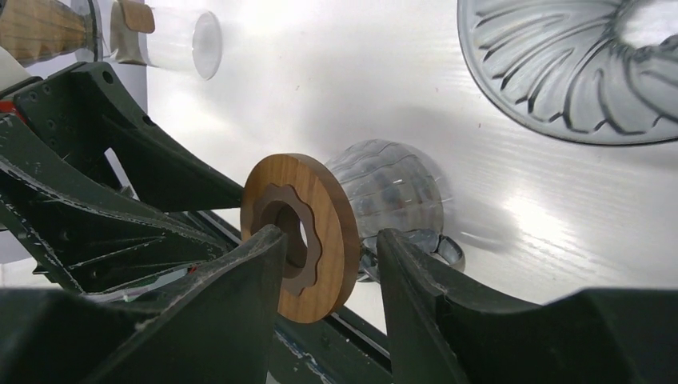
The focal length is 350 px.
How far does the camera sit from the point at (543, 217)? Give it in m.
about 0.201 meters
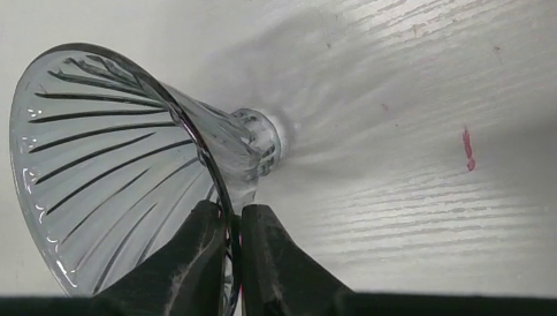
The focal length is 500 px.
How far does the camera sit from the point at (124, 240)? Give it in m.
about 0.197 meters
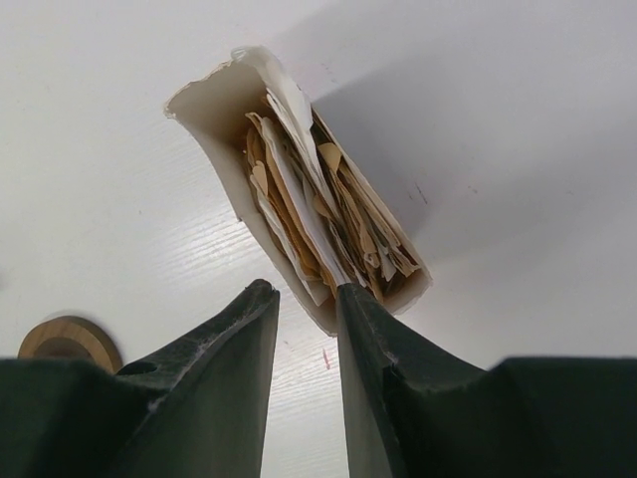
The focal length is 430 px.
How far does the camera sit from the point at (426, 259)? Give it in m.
about 0.318 meters
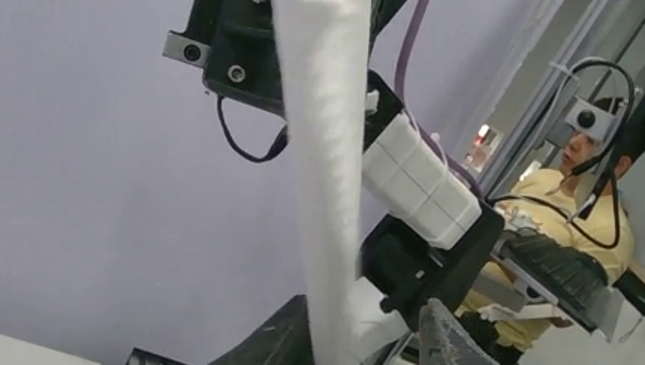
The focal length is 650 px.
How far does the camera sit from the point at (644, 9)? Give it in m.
about 3.464 meters
